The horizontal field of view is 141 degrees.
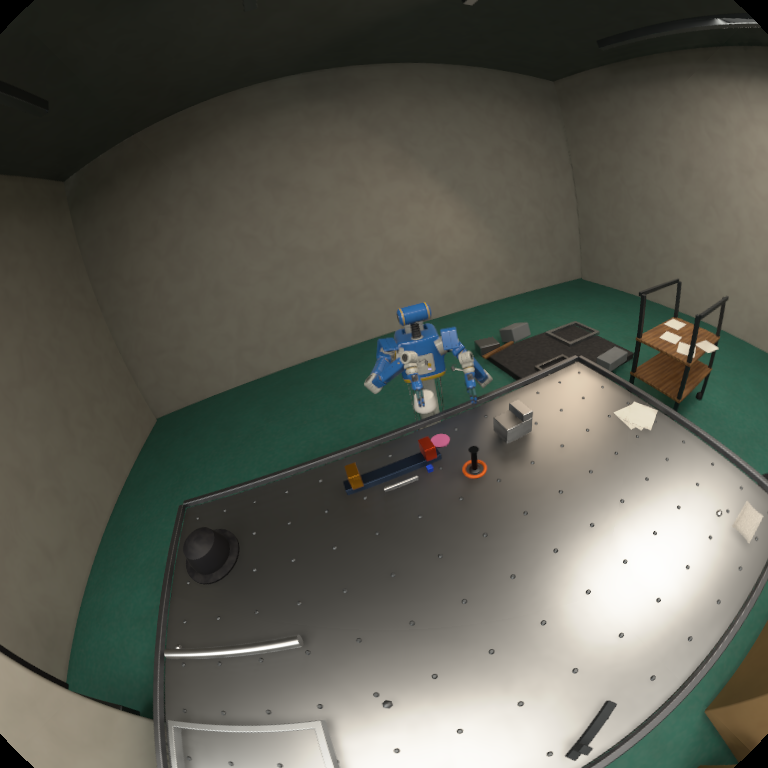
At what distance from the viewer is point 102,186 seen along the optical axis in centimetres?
294.6

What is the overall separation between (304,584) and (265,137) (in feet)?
18.25

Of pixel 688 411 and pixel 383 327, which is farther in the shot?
pixel 383 327

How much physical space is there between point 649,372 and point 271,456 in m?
4.20

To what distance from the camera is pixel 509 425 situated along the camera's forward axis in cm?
158.0

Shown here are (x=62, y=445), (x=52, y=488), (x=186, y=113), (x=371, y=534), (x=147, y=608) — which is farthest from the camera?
(x=186, y=113)

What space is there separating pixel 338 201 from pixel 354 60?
8.607 feet

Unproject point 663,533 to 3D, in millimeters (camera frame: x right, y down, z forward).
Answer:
(1195, 639, 847)

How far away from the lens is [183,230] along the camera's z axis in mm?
3876

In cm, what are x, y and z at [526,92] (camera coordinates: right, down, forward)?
(301.8, -617.4, 406.9)

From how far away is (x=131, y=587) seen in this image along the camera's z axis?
1902 mm

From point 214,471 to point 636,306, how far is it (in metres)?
7.49

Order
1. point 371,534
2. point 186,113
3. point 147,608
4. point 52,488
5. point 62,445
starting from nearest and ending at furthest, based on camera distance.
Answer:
point 371,534
point 147,608
point 52,488
point 62,445
point 186,113

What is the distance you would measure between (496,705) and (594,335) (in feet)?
14.89

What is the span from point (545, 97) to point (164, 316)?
353.31 inches

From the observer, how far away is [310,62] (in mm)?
2845

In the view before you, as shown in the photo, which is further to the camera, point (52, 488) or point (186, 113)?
point (186, 113)

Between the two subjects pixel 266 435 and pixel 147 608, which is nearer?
pixel 147 608

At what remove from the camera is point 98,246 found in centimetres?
338.1

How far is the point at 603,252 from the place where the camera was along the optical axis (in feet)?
17.71

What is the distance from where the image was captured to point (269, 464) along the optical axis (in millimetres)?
3244

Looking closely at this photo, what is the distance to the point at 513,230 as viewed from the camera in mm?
5481

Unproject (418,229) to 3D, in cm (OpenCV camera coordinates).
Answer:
(60.5, -271.0, 501.6)
